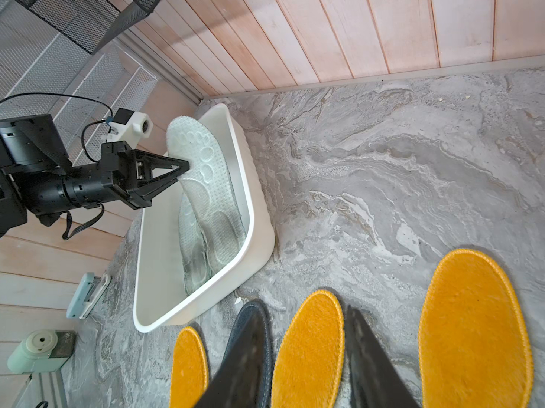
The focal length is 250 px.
If the aim is to nudge the fuzzy orange insole near <473, 340> so it ends up further from the pale translucent insole near <211, 246>, should the gripper contact the fuzzy orange insole near <473, 340> on its right or left side from the camera's perspective?
Answer: Left.
Suppose each object is pasted where the other one was. Is the pale translucent insole near <211, 246> now to the right or left of the fuzzy orange insole near <473, 340>?
Answer: Right.
If the items were numbered upward starting from the bottom of the picture, which of the pale translucent insole near <211, 246> or the fuzzy orange insole near <473, 340> gets the larger number?
Answer: The pale translucent insole.
